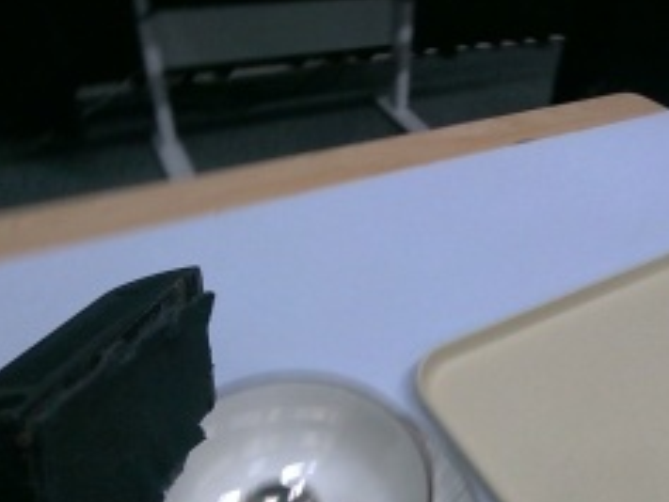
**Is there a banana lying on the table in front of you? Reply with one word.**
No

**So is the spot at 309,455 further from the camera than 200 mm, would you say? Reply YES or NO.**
YES.

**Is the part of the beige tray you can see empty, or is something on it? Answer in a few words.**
It looks empty.

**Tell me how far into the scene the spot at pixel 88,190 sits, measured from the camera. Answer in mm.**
1782 mm.

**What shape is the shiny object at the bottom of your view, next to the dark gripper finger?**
The shiny object is round.

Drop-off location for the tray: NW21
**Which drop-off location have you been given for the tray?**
The drop-off location for the tray is NW21.

